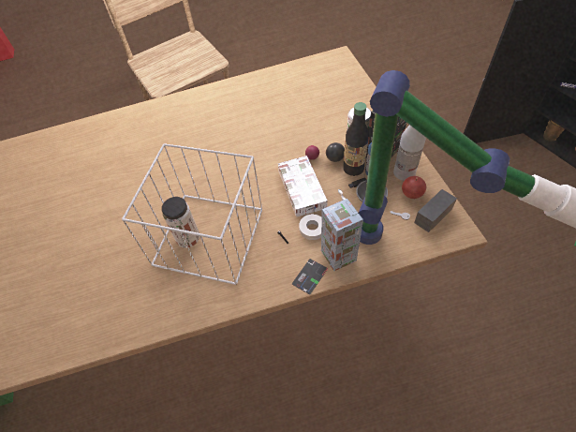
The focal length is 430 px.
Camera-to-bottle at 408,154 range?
1.15 m
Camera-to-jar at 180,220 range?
1.04 m
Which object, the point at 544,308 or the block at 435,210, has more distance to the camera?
the point at 544,308
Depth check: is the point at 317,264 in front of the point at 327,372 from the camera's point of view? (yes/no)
yes
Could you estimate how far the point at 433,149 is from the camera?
2.39 m
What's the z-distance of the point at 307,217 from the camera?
1.16 m
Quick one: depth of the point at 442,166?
2.32 m
